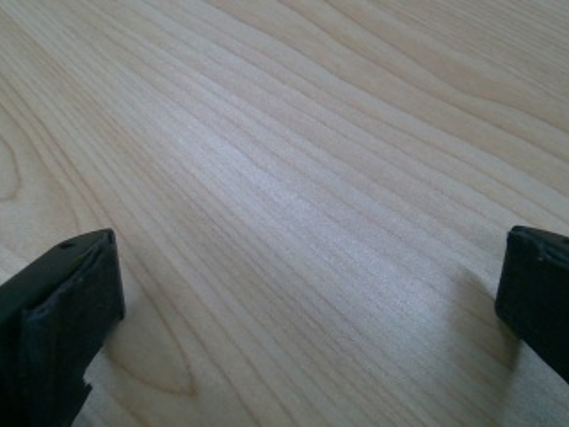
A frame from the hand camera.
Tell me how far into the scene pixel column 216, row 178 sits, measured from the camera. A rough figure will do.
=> 11 centimetres.
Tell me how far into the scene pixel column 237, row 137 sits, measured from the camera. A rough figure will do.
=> 12 centimetres.
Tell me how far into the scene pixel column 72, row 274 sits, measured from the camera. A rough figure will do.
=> 6 centimetres.
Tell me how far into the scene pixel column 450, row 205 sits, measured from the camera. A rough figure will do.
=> 11 centimetres.
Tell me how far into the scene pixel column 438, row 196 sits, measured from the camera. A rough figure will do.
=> 11 centimetres.
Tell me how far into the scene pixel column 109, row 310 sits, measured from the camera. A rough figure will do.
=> 8 centimetres.
